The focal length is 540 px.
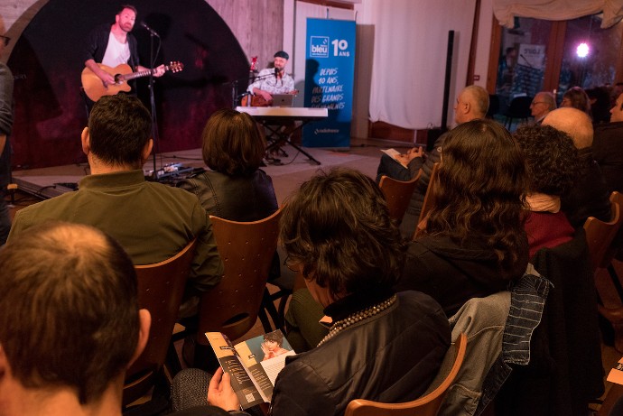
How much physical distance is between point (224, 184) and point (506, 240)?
1.17 m

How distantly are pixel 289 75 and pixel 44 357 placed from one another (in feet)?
26.4

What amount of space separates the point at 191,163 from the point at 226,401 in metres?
6.05

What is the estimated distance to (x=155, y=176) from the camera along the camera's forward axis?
5.41 metres

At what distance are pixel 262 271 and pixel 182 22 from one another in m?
6.19

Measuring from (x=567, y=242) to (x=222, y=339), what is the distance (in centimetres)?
121

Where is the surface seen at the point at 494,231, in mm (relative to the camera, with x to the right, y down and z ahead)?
(523, 67, 1559)

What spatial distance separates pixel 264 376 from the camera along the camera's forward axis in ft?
4.22

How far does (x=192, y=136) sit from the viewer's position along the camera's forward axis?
317 inches

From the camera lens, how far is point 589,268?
74.4 inches

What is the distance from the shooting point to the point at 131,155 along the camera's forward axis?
1.75 meters

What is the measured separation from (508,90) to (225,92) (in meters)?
4.66

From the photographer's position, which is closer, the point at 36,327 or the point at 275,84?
the point at 36,327

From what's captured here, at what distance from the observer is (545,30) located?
8.62 metres

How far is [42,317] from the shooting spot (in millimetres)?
640

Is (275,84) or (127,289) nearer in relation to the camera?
(127,289)

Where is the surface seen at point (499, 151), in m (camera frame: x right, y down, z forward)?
(0.55, -0.17, 1.59)

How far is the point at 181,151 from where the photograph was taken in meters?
7.94

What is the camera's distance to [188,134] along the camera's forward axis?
796 centimetres

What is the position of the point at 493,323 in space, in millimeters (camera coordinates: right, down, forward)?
(483, 307, 1446)

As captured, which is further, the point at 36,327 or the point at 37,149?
the point at 37,149

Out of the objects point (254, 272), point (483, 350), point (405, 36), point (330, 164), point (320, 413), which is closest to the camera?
point (320, 413)

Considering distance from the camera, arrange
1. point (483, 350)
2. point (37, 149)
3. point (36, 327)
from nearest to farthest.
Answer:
1. point (36, 327)
2. point (483, 350)
3. point (37, 149)
